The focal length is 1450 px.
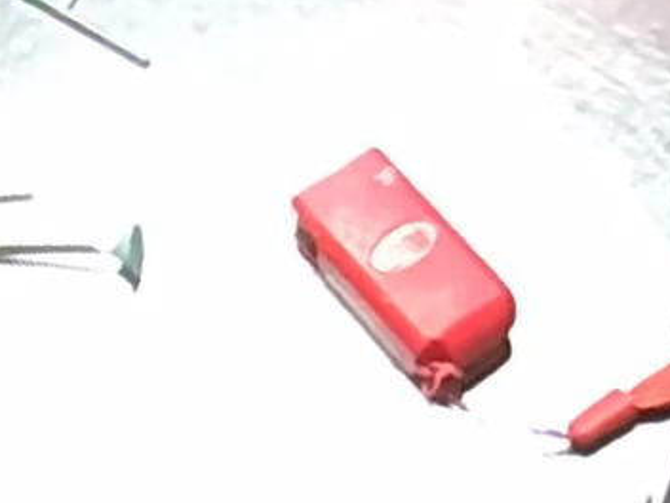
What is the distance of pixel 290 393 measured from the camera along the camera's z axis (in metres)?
0.273

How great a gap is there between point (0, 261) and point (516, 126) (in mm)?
108

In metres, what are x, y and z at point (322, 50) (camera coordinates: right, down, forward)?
(-0.003, -0.043, 0.313)

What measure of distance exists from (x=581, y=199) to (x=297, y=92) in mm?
64

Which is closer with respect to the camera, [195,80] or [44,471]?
[44,471]

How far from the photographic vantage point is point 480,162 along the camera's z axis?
298mm

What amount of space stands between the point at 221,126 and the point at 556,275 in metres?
0.075

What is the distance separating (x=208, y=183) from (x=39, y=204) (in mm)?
33

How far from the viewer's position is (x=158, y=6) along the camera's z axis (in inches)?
12.54

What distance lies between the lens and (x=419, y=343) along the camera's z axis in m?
0.258

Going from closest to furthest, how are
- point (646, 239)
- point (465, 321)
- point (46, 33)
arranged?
1. point (465, 321)
2. point (646, 239)
3. point (46, 33)

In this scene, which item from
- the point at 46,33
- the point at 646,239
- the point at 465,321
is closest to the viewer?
the point at 465,321

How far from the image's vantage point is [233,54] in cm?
31.2

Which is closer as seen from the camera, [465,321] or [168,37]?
[465,321]

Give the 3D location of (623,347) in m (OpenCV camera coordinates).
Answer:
(0.055, 0.018, 0.273)

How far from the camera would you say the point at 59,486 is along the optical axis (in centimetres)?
26.3

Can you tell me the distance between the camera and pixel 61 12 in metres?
0.316

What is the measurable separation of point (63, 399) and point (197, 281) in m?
0.034

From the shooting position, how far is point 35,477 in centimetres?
26.4

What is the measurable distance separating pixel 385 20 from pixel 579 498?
11.6cm

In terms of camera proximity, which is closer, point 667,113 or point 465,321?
point 465,321

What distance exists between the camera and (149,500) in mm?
263

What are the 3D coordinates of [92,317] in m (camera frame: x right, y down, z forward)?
(-0.046, 0.013, 0.279)
